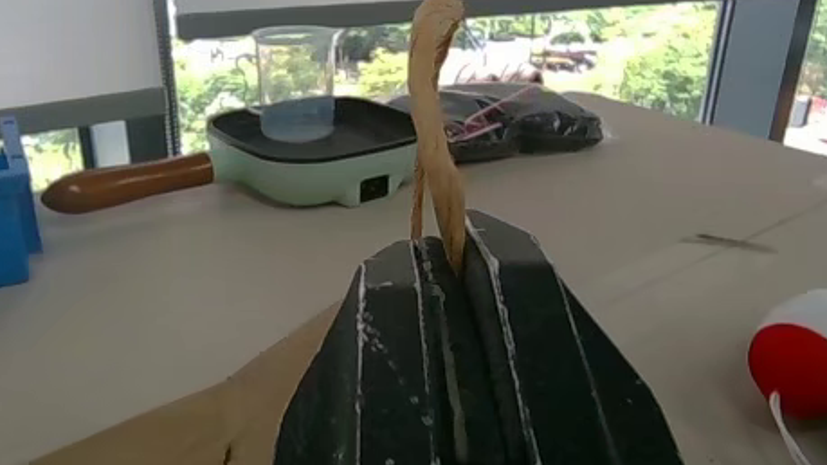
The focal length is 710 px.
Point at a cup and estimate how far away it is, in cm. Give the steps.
Location: (296, 54)
Endpoints: (260, 83), (332, 83)
Apparent size = 332 - 260 = 72 px
Real size ≈ 6.4 cm
Depth = focal length · real size / apparent size = 710 · 6.4 / 72 = 63.1 cm
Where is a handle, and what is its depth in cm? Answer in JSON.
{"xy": [99, 188], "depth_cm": 54.9}
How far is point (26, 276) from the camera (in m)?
0.469
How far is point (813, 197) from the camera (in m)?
0.598
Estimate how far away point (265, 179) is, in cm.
57.3
